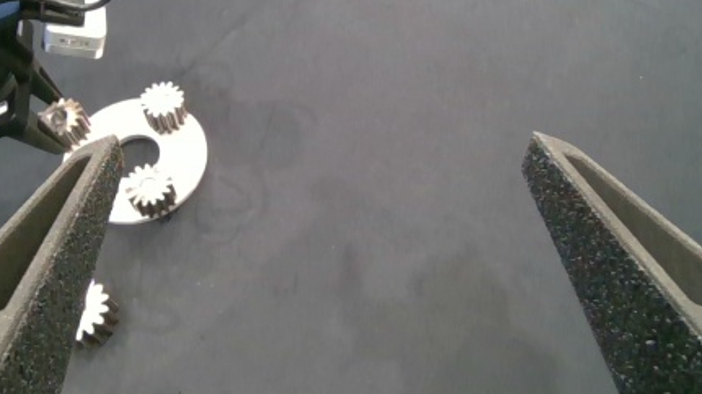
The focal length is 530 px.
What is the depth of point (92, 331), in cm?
41.4
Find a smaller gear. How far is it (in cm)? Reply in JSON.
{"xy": [98, 321], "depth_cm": 41.3}
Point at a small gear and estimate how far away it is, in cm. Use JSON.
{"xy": [163, 108], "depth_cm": 50.4}
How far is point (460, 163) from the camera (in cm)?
49.9
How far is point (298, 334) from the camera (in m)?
0.425
